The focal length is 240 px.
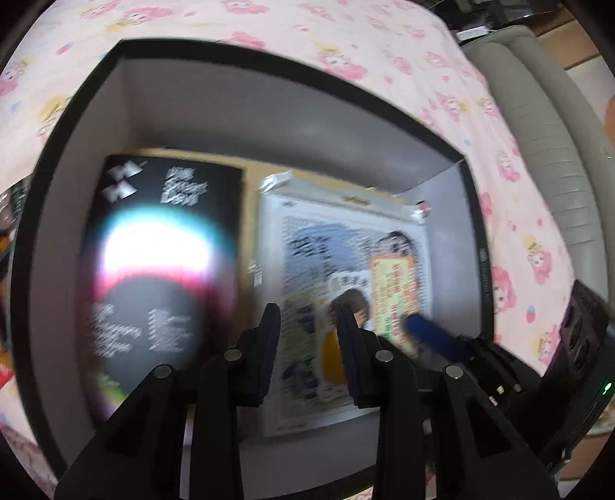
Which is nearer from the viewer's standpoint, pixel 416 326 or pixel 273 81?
pixel 273 81

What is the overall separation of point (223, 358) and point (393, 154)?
0.731ft

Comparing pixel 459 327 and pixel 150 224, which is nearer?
pixel 150 224

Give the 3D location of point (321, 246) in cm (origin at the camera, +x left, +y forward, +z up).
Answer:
(-1.2, 17.4, 0.3)

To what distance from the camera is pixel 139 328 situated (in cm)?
11.6

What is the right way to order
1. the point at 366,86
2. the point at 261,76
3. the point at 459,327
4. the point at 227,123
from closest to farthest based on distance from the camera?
the point at 261,76 → the point at 227,123 → the point at 459,327 → the point at 366,86

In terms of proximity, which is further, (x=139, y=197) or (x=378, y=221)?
(x=378, y=221)

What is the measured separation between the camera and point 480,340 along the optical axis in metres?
0.14

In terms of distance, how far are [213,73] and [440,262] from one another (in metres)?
0.28

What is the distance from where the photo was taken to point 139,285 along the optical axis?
0.12 meters

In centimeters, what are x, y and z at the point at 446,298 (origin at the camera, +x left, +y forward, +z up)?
(-15.3, 22.0, -5.1)

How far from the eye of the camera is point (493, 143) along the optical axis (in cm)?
37.8

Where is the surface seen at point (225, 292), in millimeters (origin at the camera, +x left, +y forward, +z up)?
(52, 146, -27)

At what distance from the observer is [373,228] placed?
200mm

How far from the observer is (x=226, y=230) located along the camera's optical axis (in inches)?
6.11

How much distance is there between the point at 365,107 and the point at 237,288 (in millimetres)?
164

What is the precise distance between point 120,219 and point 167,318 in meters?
0.07

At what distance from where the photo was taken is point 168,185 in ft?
0.47

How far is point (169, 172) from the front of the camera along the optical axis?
0.14m

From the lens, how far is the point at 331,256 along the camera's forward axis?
0.17 metres

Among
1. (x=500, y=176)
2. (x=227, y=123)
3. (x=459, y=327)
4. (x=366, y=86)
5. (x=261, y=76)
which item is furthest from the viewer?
(x=500, y=176)

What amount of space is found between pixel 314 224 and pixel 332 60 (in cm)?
28.2

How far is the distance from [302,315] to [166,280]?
0.09 m
